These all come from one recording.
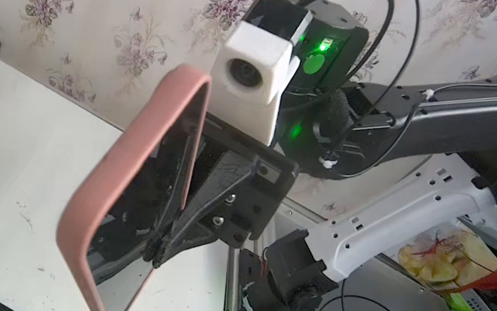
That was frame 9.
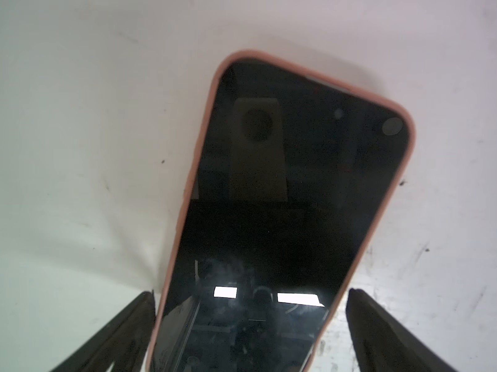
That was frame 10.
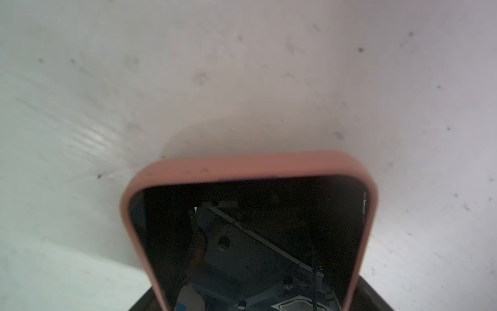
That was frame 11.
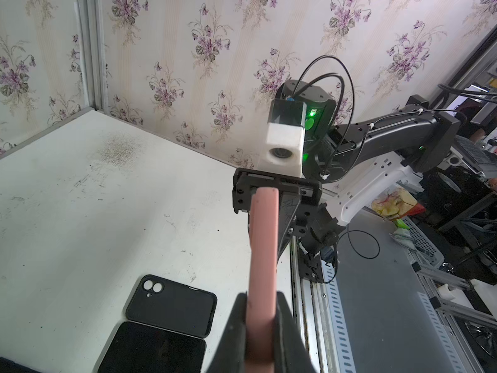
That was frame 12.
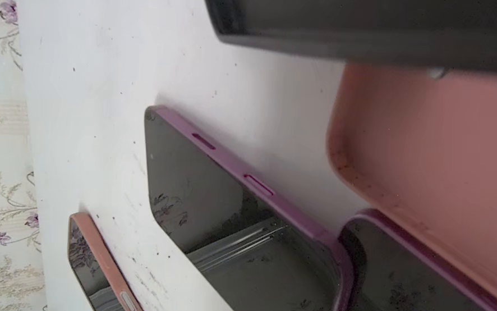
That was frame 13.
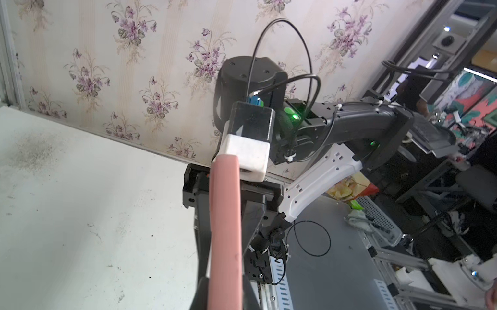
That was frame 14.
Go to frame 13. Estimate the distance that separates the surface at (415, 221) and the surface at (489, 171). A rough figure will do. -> roughly 3 cm
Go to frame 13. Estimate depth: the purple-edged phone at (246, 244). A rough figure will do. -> roughly 17 cm
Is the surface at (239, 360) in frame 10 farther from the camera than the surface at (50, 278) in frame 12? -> no
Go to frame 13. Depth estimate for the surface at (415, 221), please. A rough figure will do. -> roughly 11 cm
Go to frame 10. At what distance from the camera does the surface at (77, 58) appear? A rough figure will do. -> roughly 8 cm
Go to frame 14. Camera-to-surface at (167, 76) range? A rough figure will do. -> roughly 65 cm
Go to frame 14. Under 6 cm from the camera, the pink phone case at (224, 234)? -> no
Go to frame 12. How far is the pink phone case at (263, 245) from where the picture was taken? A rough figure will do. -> roughly 9 cm
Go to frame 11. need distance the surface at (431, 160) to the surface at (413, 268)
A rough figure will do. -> roughly 7 cm
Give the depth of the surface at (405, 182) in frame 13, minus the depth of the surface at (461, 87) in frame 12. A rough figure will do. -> -46 cm
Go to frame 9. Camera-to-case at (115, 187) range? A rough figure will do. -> roughly 10 cm
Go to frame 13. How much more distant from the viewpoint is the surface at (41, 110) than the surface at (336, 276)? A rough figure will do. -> roughly 28 cm
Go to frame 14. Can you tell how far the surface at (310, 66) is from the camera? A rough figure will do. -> roughly 63 cm
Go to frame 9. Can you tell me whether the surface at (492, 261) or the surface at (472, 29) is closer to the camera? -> the surface at (472, 29)
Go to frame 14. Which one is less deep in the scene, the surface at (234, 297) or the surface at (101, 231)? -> the surface at (234, 297)
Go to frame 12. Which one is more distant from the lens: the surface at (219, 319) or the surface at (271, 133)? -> the surface at (219, 319)
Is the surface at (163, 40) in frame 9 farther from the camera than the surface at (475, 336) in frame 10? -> yes
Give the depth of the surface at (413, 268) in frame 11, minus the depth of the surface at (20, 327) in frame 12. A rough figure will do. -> -21 cm
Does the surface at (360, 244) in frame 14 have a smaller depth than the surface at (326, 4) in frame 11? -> no
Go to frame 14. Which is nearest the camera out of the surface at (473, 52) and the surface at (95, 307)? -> the surface at (95, 307)
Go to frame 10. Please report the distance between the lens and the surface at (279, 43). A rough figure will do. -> roughly 8 cm
